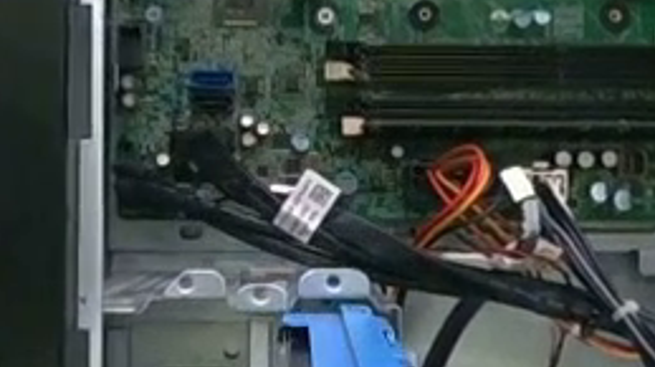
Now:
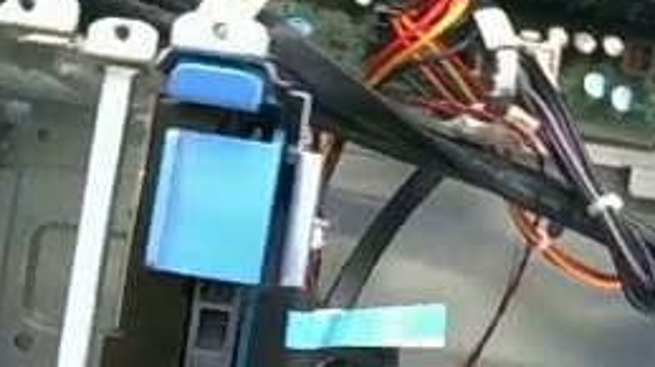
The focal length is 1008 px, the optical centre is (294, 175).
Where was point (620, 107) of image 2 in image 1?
[623, 206]
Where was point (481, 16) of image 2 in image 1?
[505, 175]
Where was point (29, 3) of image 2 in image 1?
[187, 283]
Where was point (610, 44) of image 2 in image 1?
[607, 158]
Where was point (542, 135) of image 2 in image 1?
[565, 259]
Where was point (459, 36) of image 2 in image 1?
[490, 195]
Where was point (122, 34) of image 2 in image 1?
[259, 294]
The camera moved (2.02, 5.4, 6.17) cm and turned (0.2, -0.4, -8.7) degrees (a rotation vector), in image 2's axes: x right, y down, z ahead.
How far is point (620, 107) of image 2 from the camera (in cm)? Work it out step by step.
Match in image 1: (623, 206)
Lens distortion: small
With the camera's turn undone = (623, 206) rotated by (-0.2, 0.4, 8.7) degrees = (622, 260)
Parallax in y = 260 - 107 = 153 px
Pixels from centre = 260 - 175 = 85 px
Depth = (focal length * move down - pixels from centre * move ahead) / parallax = (1008 * 5.4 - 85 * 6.17) / 153 = (5443.2 - 524.45) / 153 = 4918.75 / 153 = 32.1 cm
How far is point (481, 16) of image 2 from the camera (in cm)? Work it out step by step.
Match in image 1: (505, 175)
Lens distortion: small
With the camera's turn undone = (505, 175) rotated by (-0.2, 0.4, 8.7) degrees = (510, 211)
Parallax in y = 211 - 16 = 195 px
Pixels from centre = 211 - 175 = 36 px
Depth = (focal length * move down - pixels from centre * move ahead) / parallax = (1008 * 5.4 - 36 * 6.17) / 195 = (5443.2 - 222.12) / 195 = 5221.08 / 195 = 26.8 cm
